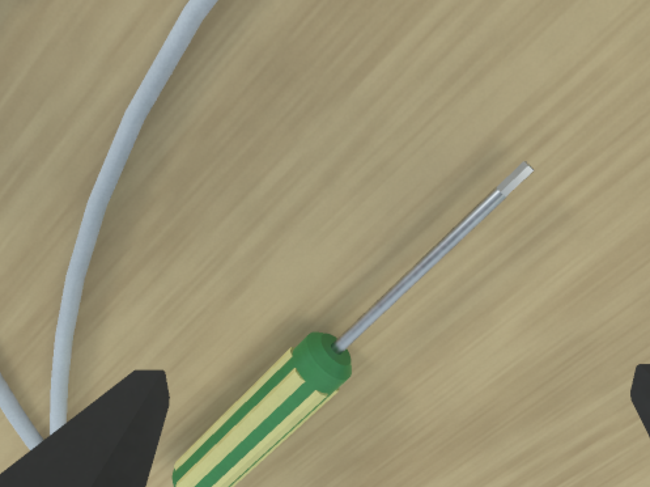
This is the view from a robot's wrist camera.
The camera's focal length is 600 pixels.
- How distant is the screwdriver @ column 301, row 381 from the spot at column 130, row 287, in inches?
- roughly 2.4 inches
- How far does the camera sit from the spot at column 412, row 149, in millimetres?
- The spot at column 412, row 149 sits about 165 millimetres away.
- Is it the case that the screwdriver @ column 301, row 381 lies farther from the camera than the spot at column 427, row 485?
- nope
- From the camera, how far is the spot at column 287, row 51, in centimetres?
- 15.5 centimetres, roughly.
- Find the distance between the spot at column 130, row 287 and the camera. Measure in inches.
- That's 7.4 inches.
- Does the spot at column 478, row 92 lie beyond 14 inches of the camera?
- nope
